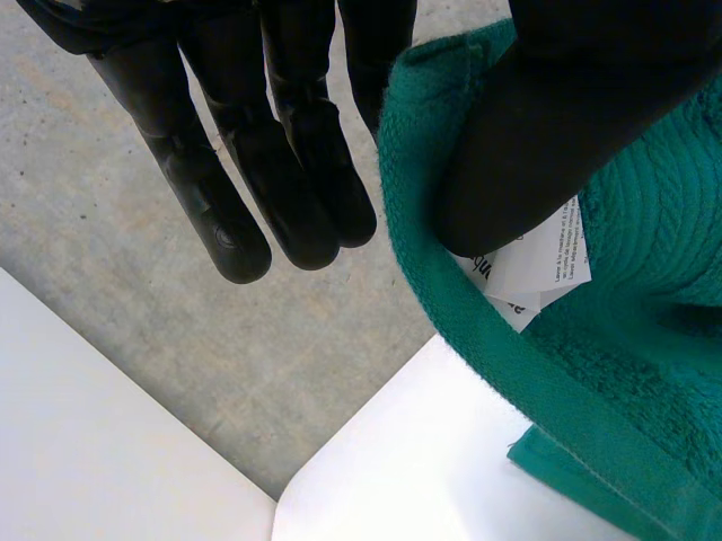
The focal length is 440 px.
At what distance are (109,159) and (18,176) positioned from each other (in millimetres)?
120

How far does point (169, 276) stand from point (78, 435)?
0.748 ft

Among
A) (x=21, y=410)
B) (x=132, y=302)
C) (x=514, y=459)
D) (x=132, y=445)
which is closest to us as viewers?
(x=514, y=459)

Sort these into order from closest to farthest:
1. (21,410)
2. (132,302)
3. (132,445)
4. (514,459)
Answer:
(514,459) → (21,410) → (132,445) → (132,302)

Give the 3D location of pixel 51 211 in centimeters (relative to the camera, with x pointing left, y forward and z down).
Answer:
(42.0, 59.4, -8.5)

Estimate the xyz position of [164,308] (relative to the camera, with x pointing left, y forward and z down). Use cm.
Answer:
(27.9, 62.2, 4.8)

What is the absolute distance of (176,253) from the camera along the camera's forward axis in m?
0.615

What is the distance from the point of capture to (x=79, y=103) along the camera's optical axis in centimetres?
58.1

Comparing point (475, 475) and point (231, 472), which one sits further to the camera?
point (231, 472)

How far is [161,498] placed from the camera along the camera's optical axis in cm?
48.6

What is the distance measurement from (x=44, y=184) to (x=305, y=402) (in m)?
0.468

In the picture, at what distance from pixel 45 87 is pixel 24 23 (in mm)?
80

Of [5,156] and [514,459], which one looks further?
[5,156]

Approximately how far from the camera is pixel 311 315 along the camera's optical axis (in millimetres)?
642

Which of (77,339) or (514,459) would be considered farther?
(77,339)

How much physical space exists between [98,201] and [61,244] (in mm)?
78

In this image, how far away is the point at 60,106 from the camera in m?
0.579

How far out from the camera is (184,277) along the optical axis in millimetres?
620

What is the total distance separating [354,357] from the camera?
0.655 m

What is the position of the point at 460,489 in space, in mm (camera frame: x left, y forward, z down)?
(-80, 357, 175)

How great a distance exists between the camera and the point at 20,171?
584 millimetres

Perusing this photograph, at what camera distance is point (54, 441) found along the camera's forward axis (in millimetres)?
441

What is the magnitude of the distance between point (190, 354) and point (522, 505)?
0.490 m
